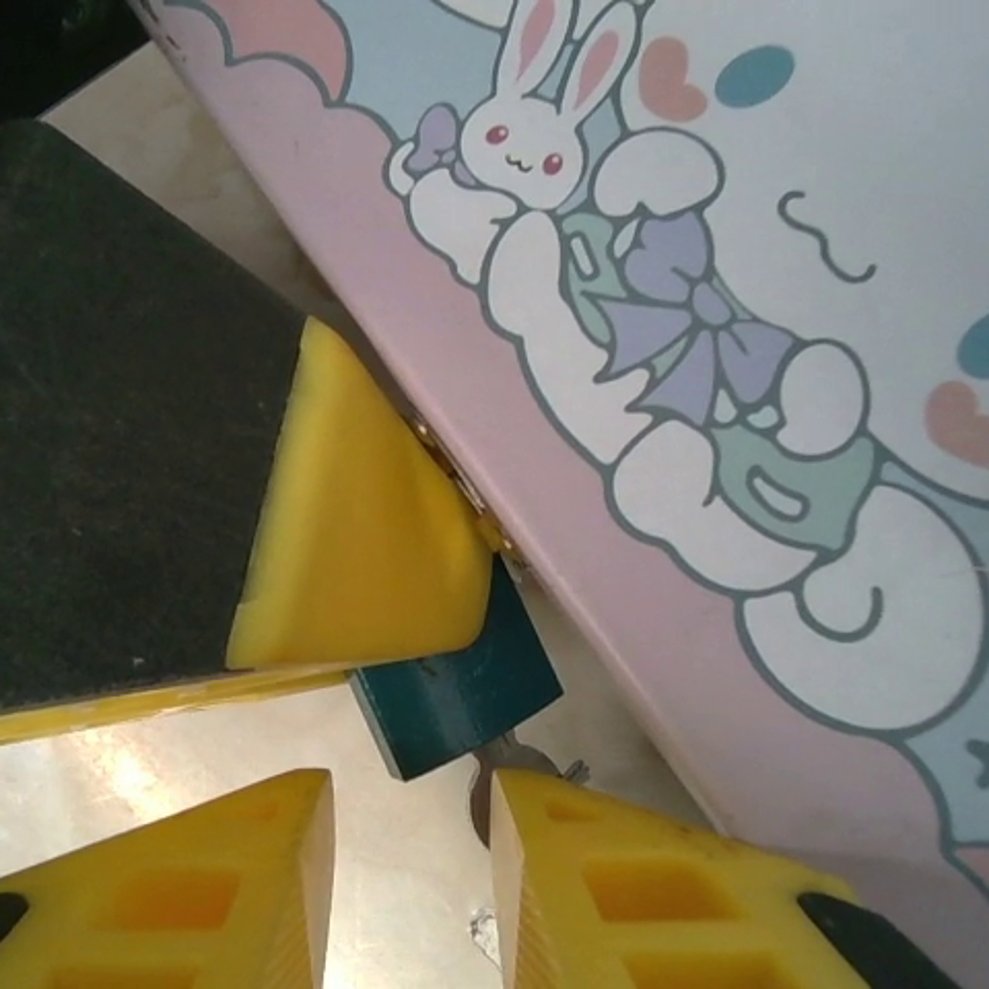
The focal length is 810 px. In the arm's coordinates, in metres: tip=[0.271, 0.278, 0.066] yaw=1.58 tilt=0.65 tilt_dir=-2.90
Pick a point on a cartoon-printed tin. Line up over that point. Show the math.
Cartoon-printed tin: at (738, 369)
Where the gripper would land: (464, 750)
Gap right in the image ≈ 0.033 m
Gap up in the image ≈ 0.043 m
Image right, in the arm's axes = (cos(yaw), sin(yaw)) = (cos(1.58), sin(1.58)) = (-0.009, 1.000)
Image up, in the arm's axes = (-sin(yaw), cos(yaw)) = (-1.000, -0.009)
Move = gap right · image right + gap up · image up = 0.033 · (-0.009, 1.000) + 0.043 · (-1.000, -0.009) = (-0.043, 0.033) m
Goal = tip + move = (0.271, 0.278) + (-0.043, 0.033) = (0.228, 0.311) m
Length of the move = √((-0.043)² + 0.033²) = 0.054 m
Lined up already (within 0.02 m)? 0.054 ≥ 0.02, so no
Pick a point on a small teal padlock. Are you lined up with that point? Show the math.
Small teal padlock: at (460, 689)
Where the gripper would land: (464, 750)
Gap right in the image ≈ 0.005 m
Gap up in the image ≈ 0.014 m
Image right, in the arm's axes = (cos(yaw), sin(yaw)) = (cos(1.58), sin(1.58)) = (-0.009, 1.000)
Image up, in the arm's axes = (-sin(yaw), cos(yaw)) = (-1.000, -0.009)
Move = gap right · image right + gap up · image up = 0.005 · (-0.009, 1.000) + 0.014 · (-1.000, -0.009) = (-0.014, 0.005) m
Goal = tip + move = (0.271, 0.278) + (-0.014, 0.005) = (0.257, 0.283) m
Length of the move = √((-0.014)² + 0.005²) = 0.015 m
Lined up (within 0.02 m)? 0.015 < 0.02, so yes
